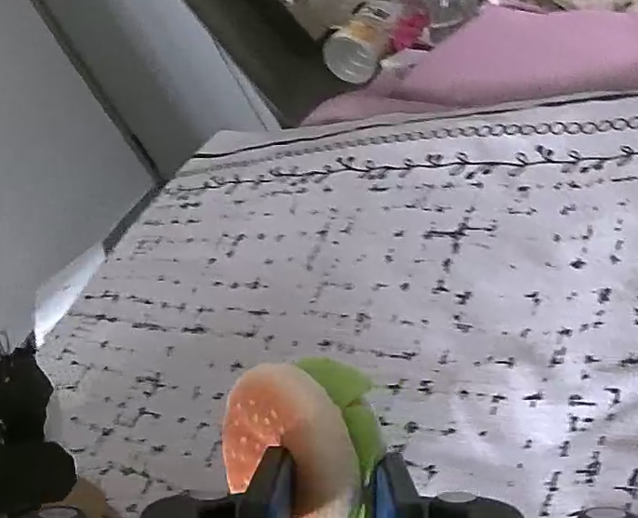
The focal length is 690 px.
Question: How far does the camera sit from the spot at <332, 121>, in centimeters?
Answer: roughly 64.0 centimeters

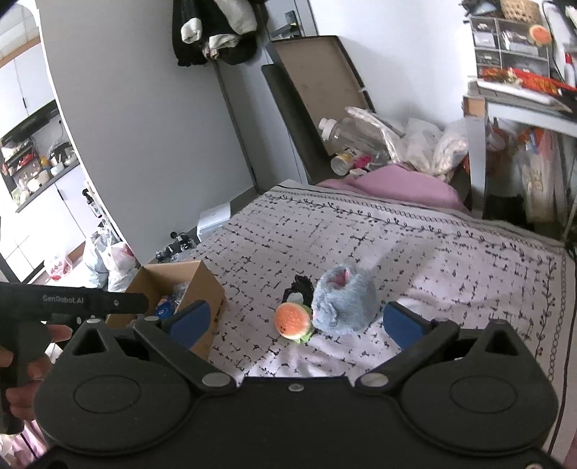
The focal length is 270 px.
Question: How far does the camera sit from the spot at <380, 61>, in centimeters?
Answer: roughly 79.3 centimeters

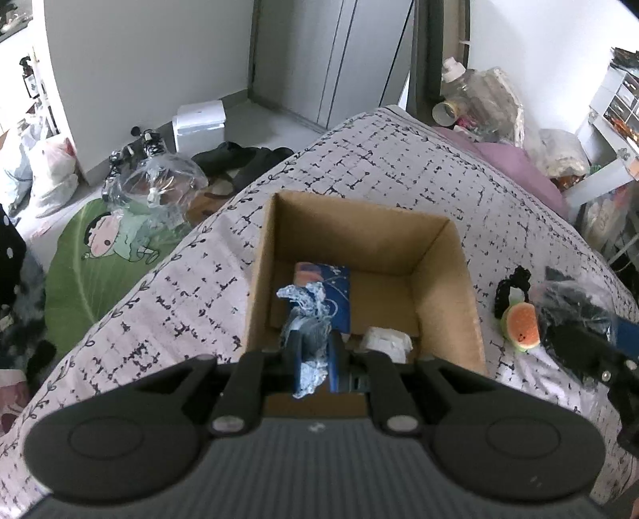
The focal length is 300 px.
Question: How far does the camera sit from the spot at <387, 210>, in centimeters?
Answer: roughly 23.3 centimeters

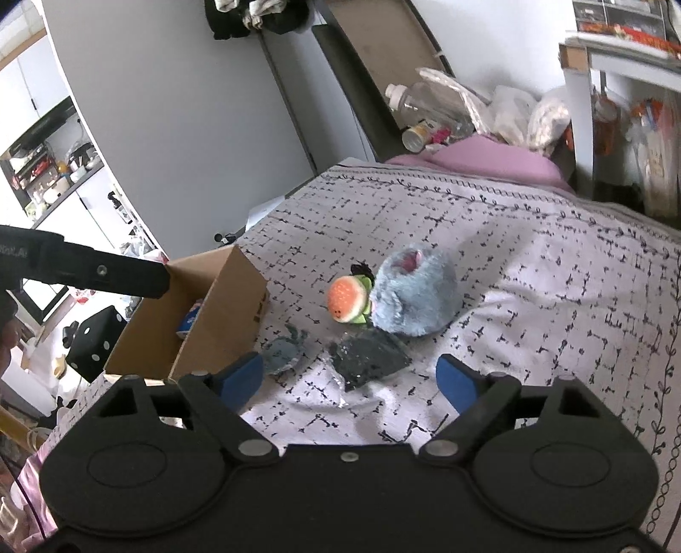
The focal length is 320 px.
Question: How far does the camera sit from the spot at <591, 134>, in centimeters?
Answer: roughly 37.9 centimeters

